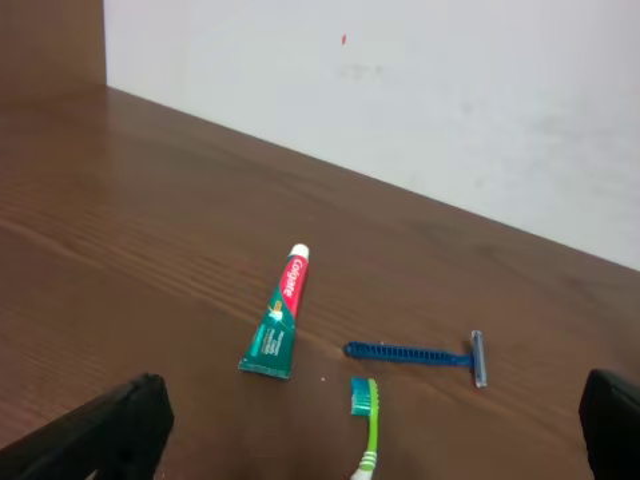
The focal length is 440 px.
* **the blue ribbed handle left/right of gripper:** right
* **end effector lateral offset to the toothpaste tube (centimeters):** 6.8 to the left
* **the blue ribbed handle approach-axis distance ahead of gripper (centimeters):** 19.5
